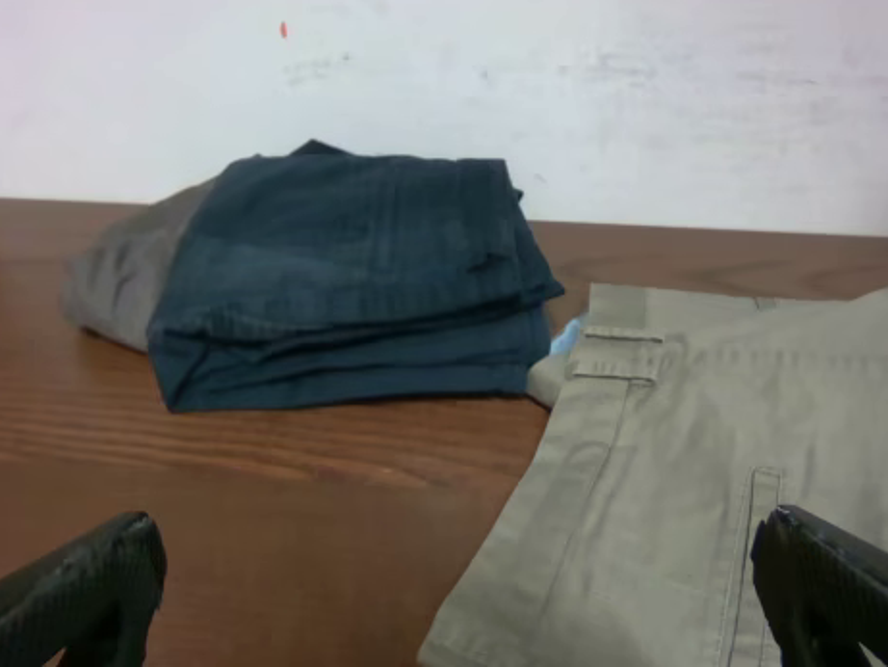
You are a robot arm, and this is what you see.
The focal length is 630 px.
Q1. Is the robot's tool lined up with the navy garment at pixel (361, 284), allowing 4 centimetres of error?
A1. No.

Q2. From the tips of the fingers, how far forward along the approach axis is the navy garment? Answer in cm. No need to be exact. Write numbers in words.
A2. Twenty-nine centimetres.

